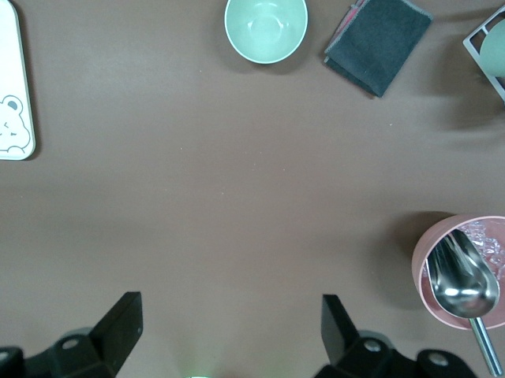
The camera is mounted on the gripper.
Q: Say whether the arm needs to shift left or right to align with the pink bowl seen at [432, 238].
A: I'm going with right.
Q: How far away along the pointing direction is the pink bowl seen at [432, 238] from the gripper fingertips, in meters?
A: About 0.317 m.
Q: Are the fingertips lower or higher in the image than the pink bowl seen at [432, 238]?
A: The fingertips are lower in the image.
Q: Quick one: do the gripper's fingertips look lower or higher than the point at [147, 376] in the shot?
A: In the shot, the gripper's fingertips appear higher than the point at [147, 376].
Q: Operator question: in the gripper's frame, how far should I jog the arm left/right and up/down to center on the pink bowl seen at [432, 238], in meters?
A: Go 0.299 m right and 0.055 m down.
